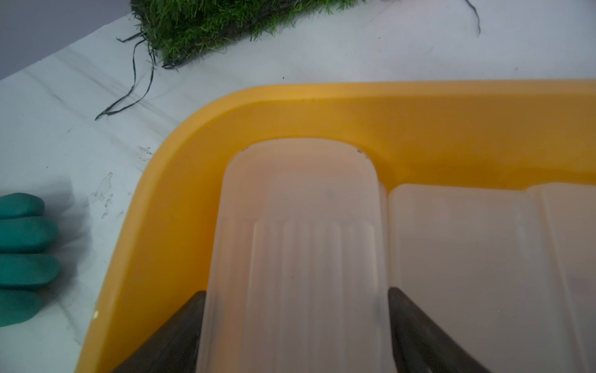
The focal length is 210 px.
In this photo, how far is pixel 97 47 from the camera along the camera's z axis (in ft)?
0.714

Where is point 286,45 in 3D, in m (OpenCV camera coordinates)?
(-0.007, -0.120, 0.197)

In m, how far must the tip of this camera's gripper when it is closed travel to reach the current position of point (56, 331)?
0.165

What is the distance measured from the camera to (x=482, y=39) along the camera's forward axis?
181mm

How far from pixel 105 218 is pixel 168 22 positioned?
0.507 feet

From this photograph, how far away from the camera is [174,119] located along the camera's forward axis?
0.180 m

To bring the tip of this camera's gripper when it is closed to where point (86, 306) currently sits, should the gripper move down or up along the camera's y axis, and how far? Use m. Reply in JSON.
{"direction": "down", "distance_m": 0.026}

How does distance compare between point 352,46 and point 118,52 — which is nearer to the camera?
point 352,46

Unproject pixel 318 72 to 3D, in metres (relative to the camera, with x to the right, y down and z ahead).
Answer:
(0.021, -0.090, 0.184)

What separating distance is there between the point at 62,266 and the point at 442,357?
0.737 feet

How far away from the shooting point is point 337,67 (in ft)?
0.603

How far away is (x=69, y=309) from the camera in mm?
139

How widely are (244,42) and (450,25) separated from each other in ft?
0.625

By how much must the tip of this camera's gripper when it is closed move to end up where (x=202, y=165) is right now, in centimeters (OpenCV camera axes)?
(-4.3, -5.8, 0.1)

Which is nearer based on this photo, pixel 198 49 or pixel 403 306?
pixel 403 306

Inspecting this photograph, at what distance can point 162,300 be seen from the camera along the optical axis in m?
0.082

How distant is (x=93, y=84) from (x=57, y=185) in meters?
0.096

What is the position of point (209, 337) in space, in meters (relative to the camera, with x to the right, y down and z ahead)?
(-0.034, 0.057, 0.082)

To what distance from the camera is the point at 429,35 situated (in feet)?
0.614

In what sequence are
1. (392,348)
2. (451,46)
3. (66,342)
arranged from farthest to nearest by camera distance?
1. (451,46)
2. (66,342)
3. (392,348)

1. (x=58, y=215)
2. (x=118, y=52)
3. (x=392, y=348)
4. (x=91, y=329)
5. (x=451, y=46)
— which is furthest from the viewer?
(x=118, y=52)

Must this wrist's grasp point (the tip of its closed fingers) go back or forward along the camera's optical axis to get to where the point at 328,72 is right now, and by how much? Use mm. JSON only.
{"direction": "forward", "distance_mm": 88}

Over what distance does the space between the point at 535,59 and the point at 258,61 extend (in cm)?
23.3

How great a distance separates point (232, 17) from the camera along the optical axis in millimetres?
188

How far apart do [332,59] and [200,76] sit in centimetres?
12.2

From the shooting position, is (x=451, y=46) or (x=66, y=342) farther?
(x=451, y=46)

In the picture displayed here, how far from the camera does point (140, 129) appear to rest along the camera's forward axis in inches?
7.09
